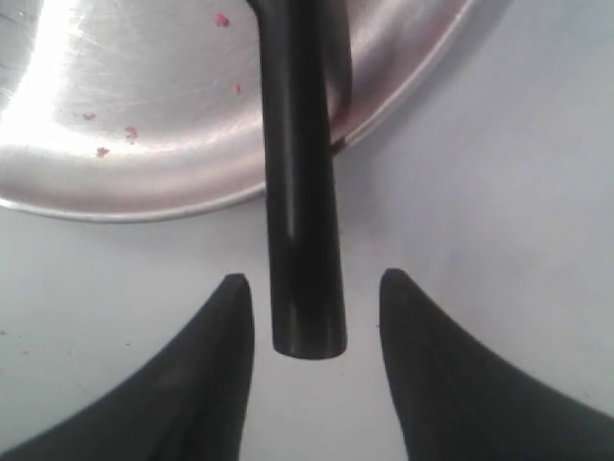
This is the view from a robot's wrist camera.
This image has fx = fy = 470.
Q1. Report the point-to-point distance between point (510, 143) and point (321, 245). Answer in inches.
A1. 2.7 inches

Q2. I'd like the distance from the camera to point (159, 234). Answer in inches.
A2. 7.0 inches

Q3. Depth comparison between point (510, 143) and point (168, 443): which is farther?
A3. Point (510, 143)

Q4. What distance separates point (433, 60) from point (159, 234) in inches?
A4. 4.4 inches

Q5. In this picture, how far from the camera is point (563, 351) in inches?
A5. 6.7 inches

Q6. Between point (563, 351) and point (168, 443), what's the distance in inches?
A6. 6.2 inches

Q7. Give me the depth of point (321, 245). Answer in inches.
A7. 5.3 inches

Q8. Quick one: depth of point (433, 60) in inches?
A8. 5.6 inches

